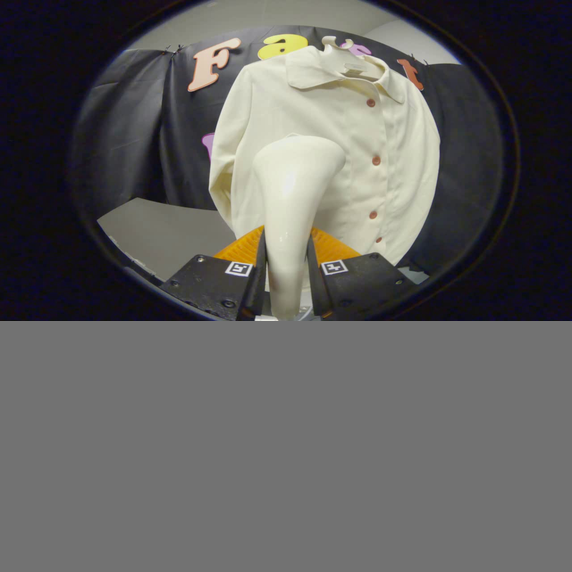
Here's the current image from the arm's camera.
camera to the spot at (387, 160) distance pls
0.180 m, roughly.
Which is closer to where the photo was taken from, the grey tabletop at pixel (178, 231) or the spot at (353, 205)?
The spot at (353, 205) is the nearer one.
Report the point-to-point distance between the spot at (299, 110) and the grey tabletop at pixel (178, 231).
Roughly 0.382 m in a straight line.
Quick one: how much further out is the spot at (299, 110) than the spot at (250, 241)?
The gap is 0.076 m.
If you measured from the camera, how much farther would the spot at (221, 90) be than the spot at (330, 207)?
Looks like 0.291 m.
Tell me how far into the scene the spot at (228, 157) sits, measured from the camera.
0.192 m, roughly.
